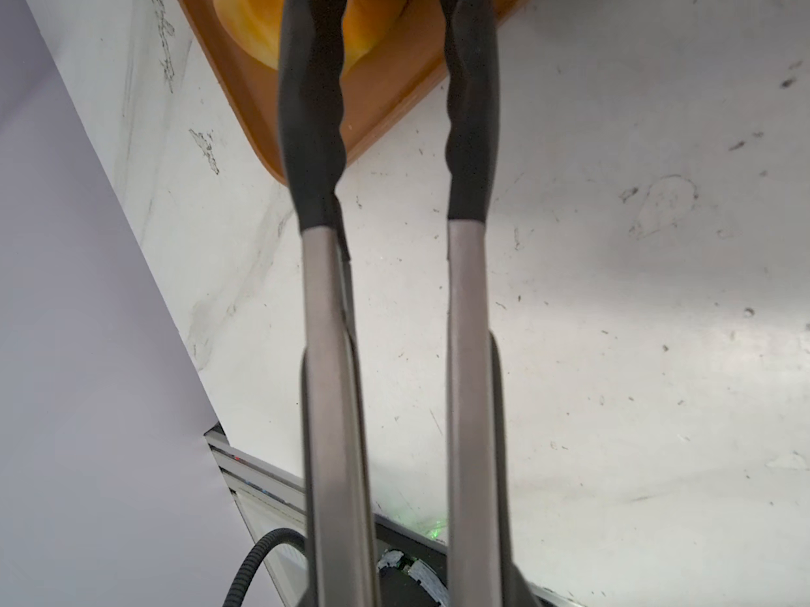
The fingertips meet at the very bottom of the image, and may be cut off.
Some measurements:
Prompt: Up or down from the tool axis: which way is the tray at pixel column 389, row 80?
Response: up

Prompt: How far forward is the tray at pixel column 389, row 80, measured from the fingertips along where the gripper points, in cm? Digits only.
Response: 11.7

